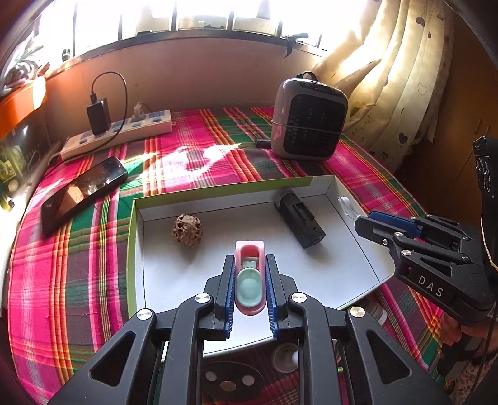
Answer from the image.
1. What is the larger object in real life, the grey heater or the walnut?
grey heater
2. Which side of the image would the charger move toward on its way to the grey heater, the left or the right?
right
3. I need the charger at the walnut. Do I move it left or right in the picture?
right
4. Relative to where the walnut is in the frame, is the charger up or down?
up
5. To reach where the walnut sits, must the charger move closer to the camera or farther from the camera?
closer
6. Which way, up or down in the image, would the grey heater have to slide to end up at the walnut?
down
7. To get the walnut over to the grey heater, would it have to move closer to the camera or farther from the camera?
farther
